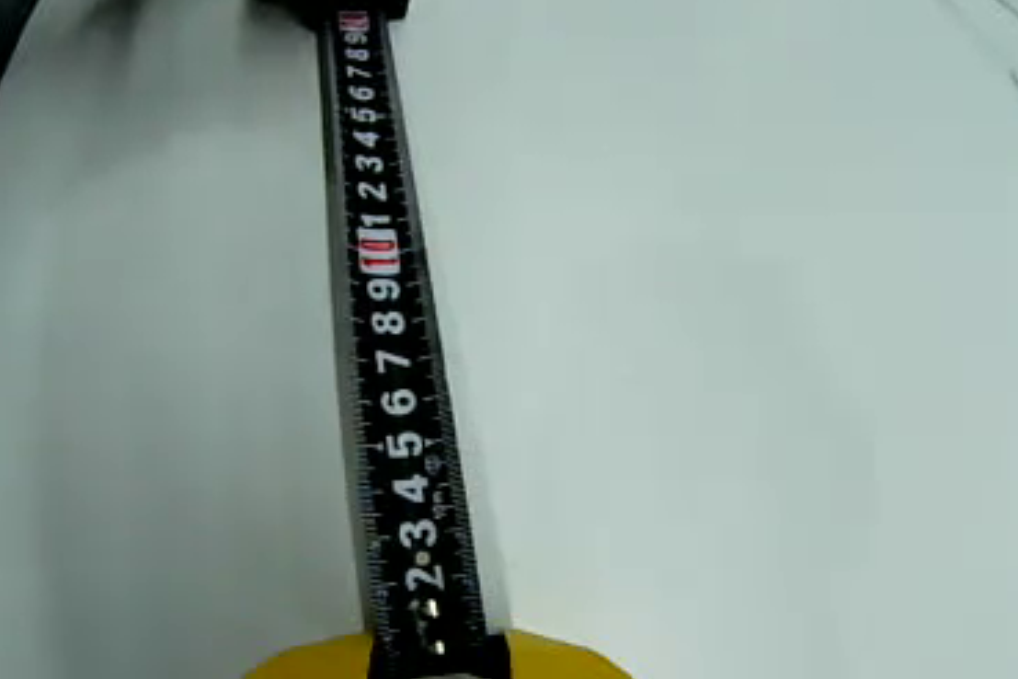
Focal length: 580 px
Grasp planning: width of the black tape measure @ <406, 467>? about 2.1 centimeters
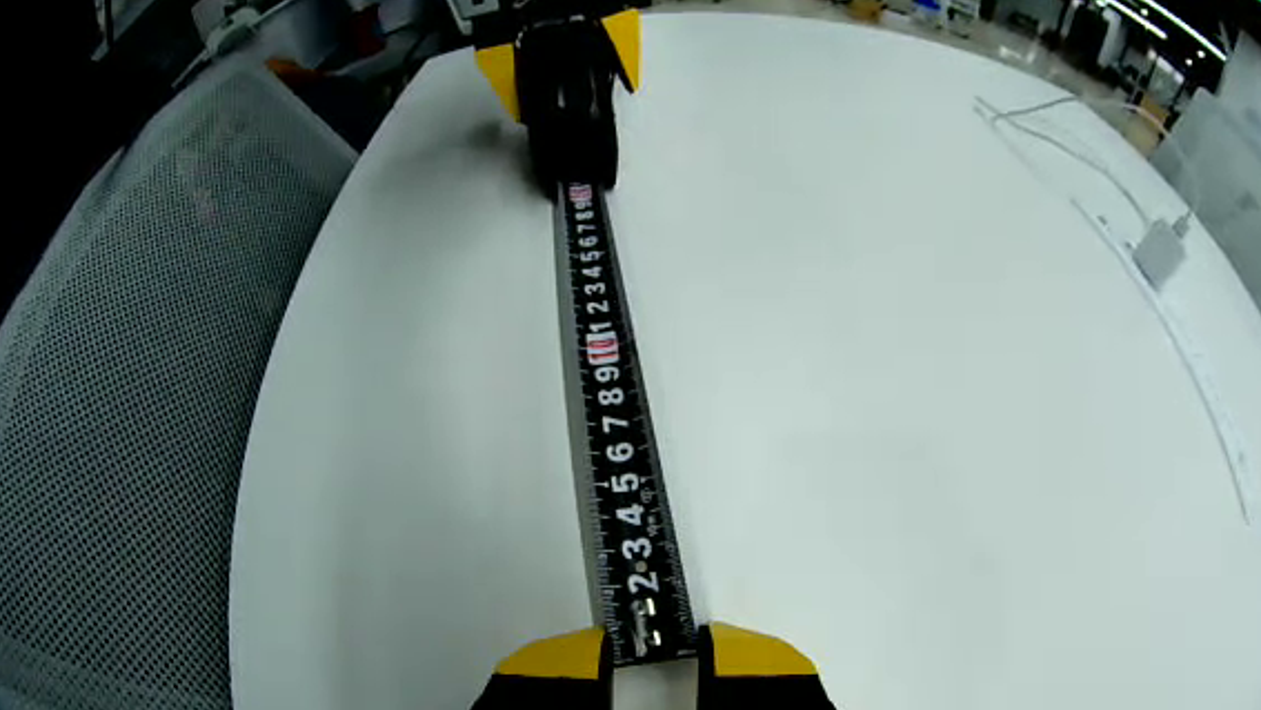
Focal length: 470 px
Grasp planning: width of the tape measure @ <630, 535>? about 2.5 centimeters
